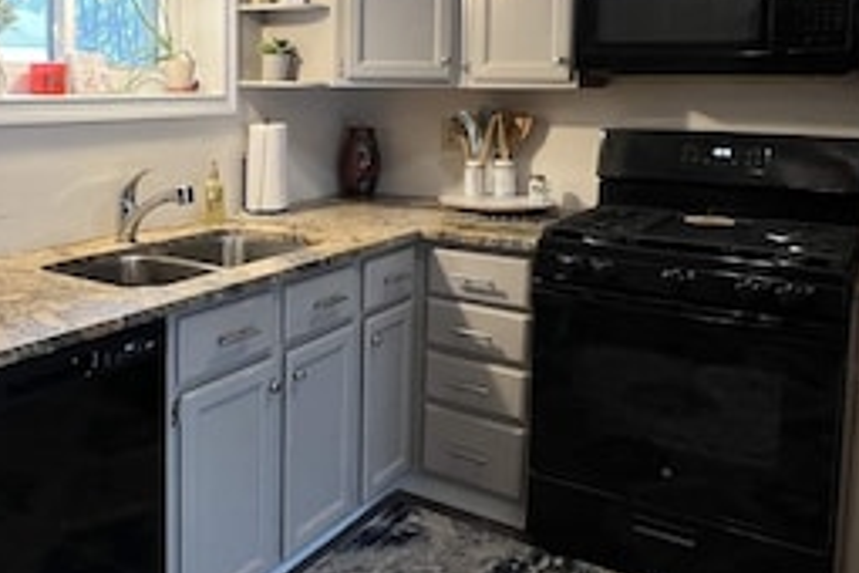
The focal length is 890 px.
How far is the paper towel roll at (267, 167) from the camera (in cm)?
311.1
